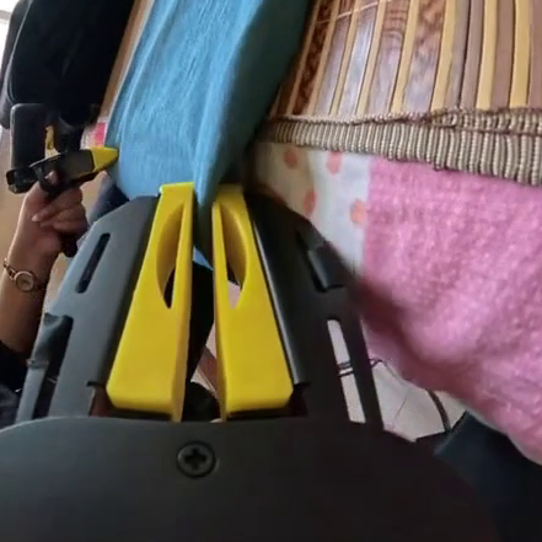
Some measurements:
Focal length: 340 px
Prompt: How far is the spot at pixel <468, 296> from where the picture was taken? (Unit: cm) Leave out the unit.
Response: 8.9

Prompt: Estimate depth: the spot at pixel <274, 69>. (Unit: cm) Leave out the unit.
Response: 14.0

Prompt: Depth estimate for the spot at pixel <435, 315>, please. (Unit: cm) Leave out the unit.
Response: 10.2

